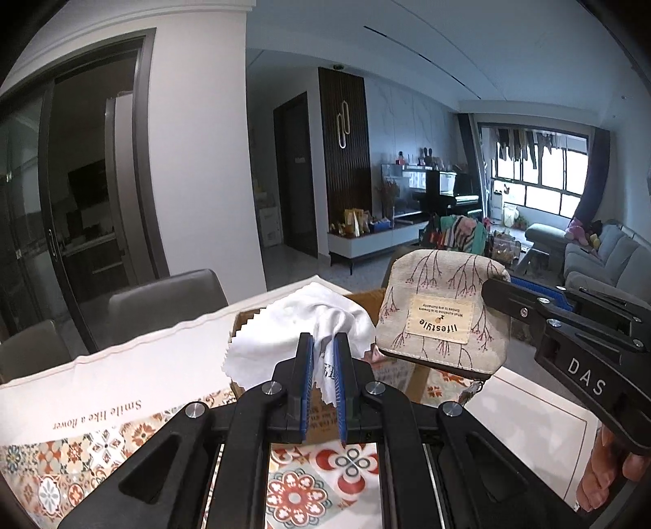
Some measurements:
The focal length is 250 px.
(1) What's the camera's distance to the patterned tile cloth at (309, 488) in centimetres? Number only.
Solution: 22.4
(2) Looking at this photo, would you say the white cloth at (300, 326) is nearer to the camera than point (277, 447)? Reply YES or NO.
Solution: YES
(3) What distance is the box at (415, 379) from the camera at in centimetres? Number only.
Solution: 27.3
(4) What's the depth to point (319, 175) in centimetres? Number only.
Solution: 257.8
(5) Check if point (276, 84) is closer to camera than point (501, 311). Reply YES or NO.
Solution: NO
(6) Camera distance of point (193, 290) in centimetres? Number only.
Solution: 63.0
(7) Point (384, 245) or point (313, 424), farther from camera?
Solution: point (384, 245)
